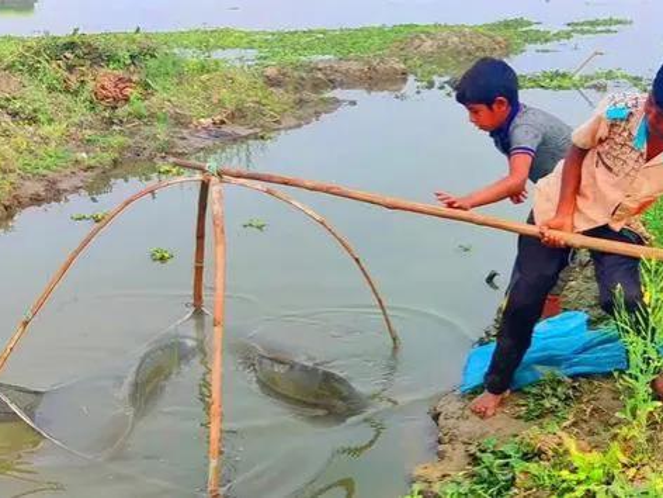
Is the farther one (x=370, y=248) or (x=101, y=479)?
(x=370, y=248)

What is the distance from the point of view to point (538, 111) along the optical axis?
3.61 meters

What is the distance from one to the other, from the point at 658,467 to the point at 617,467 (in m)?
0.12

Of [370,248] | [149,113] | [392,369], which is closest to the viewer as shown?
[392,369]

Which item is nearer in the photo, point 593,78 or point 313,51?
point 593,78

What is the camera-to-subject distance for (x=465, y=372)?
3827 mm

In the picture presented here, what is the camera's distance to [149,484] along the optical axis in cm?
348

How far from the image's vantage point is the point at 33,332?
4845 mm

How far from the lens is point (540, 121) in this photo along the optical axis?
349 cm

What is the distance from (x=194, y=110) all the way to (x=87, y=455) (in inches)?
261

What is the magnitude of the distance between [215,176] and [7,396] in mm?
1494

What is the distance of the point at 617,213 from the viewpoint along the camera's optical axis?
9.81ft

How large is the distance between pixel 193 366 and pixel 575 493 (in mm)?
2369

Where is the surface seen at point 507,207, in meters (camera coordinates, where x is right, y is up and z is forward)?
(1.34, 0.32, 6.35)

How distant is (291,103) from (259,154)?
216 cm

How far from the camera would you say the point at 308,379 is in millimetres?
4021

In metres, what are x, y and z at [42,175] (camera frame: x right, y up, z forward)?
(-2.59, 0.66, 7.68)

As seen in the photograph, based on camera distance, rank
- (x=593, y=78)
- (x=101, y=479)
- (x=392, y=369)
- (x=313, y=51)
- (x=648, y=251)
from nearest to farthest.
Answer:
(x=648, y=251) → (x=101, y=479) → (x=392, y=369) → (x=593, y=78) → (x=313, y=51)

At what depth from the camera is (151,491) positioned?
3.44m

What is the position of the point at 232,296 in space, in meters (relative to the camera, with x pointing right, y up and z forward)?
(-0.61, -0.29, 5.23)

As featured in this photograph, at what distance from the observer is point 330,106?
35.6ft

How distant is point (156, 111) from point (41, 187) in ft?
7.74

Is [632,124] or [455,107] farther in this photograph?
[455,107]
